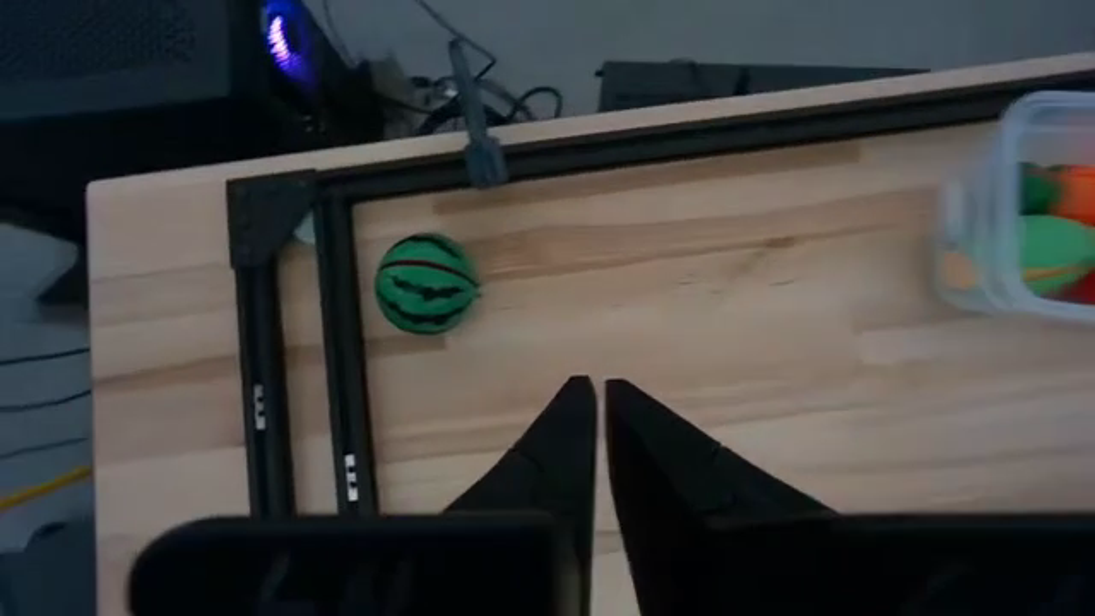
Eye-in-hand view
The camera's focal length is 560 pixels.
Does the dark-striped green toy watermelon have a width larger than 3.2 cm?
yep
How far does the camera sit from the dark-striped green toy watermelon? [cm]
About 31.8 cm from the camera.
